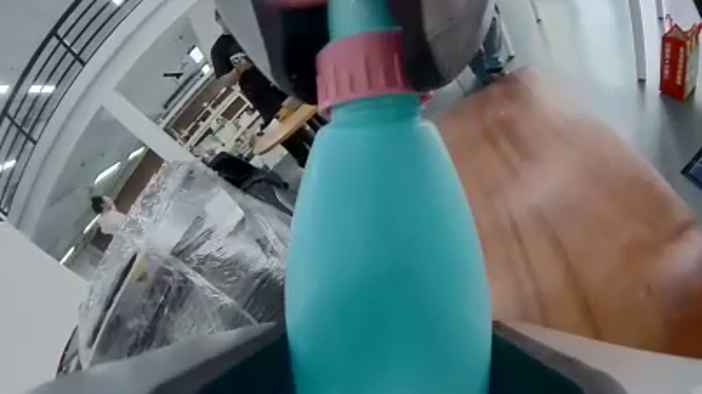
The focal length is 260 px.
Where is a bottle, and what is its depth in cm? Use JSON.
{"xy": [385, 293], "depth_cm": 5.6}
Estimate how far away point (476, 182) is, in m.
0.395
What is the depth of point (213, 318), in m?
0.400
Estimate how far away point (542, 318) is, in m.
0.237
